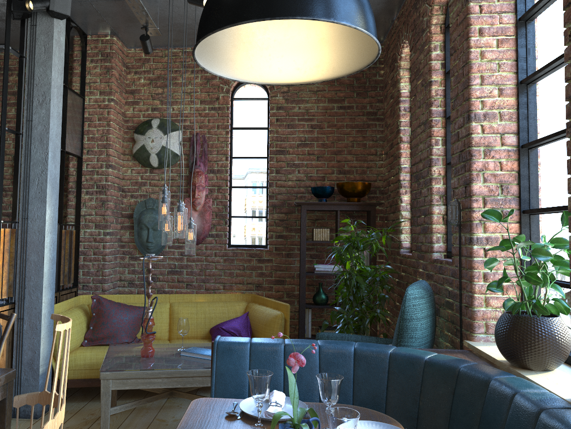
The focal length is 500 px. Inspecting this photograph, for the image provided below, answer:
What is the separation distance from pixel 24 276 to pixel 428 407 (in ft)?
9.41

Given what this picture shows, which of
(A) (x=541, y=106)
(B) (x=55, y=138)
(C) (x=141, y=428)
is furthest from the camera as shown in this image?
(B) (x=55, y=138)

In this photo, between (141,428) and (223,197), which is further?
(223,197)

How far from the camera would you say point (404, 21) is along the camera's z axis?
4240 millimetres

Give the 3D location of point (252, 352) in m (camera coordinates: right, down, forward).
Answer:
(-0.16, 0.68, 2.49)

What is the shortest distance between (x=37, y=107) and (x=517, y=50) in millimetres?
3204

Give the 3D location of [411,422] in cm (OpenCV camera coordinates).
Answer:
(55, 91, 228)

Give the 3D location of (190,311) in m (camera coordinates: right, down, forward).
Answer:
(-0.90, 0.92, 4.68)

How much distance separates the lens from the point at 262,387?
181cm

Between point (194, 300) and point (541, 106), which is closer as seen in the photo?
point (541, 106)

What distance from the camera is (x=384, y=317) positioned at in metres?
3.63

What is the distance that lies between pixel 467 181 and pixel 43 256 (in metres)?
2.89

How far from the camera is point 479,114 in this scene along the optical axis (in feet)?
9.07

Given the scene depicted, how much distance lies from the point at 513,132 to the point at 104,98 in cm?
365

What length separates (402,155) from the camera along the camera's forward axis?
441cm

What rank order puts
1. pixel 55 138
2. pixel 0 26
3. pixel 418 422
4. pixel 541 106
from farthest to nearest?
pixel 0 26 > pixel 55 138 > pixel 541 106 > pixel 418 422

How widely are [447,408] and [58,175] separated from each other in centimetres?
310

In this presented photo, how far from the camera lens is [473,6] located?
2788 millimetres

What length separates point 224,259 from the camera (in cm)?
505

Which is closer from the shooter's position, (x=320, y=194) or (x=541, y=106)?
(x=541, y=106)

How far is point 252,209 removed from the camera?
5.20 meters

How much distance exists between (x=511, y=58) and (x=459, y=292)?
1.29m

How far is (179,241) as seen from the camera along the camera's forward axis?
5056 mm
